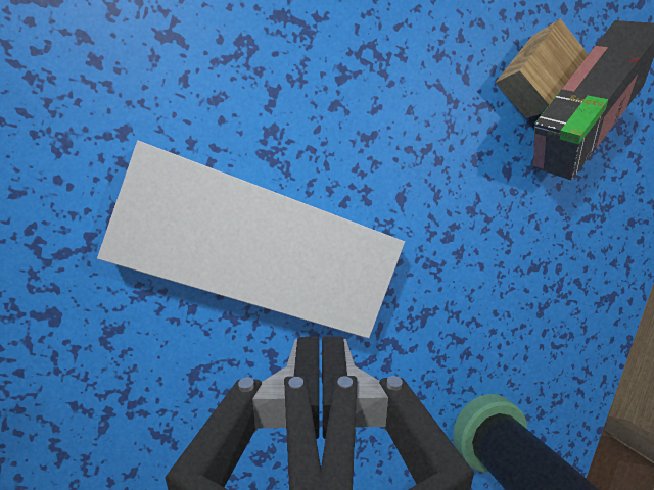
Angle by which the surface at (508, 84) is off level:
90 deg
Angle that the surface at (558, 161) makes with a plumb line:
0 deg
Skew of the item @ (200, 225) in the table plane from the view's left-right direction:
20 deg
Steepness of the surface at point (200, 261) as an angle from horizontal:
0 deg
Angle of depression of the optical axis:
76 deg
